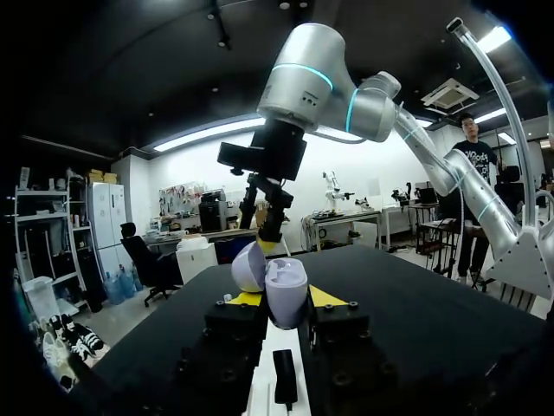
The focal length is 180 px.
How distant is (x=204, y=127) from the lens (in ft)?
8.80

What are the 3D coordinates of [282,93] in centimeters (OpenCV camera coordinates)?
(-0.9, -16.3, 19.8)

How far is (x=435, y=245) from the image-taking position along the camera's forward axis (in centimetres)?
216.8

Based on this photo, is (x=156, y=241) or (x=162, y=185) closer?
(x=156, y=241)

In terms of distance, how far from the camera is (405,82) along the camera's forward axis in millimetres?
2396

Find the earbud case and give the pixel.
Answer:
(286, 292)

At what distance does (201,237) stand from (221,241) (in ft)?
1.79

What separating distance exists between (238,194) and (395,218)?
2.94 metres

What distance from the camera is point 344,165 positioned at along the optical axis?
10.214ft

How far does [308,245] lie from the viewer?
2.94 m

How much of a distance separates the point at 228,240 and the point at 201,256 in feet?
2.47

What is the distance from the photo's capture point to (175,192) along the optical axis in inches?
120.66

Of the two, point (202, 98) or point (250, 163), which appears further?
point (202, 98)

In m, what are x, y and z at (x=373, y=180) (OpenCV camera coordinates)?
(1.392, -0.623, 2.771)

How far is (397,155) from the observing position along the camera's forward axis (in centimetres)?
312.5

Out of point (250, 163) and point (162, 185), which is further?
point (162, 185)

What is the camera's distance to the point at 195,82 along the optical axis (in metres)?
2.12

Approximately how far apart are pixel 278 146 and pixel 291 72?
0.11 metres
